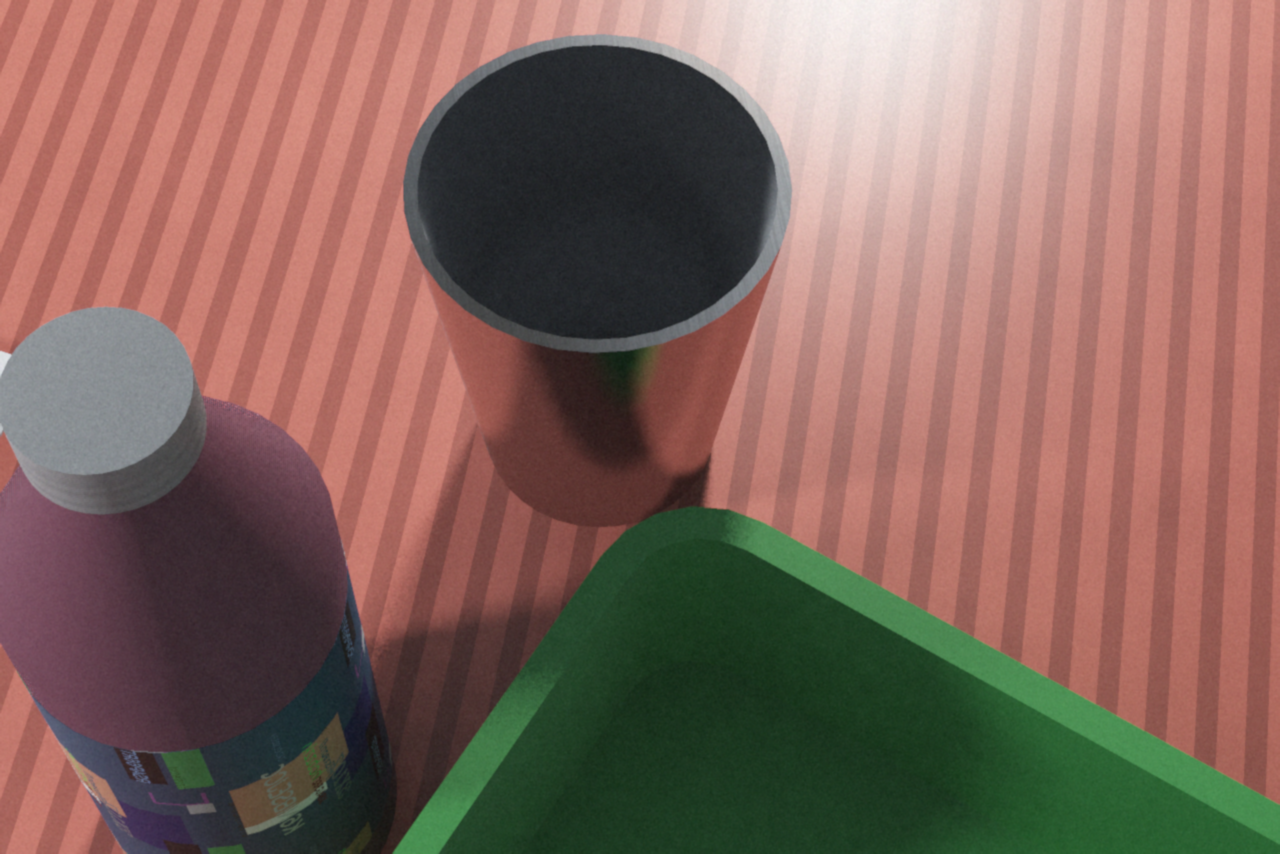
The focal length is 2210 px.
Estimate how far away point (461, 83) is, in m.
0.470
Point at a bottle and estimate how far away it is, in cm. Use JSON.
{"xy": [183, 603], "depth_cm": 36.1}
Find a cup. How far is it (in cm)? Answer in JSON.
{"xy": [596, 247], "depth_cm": 52.9}
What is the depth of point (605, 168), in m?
0.507
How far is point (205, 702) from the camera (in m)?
0.373
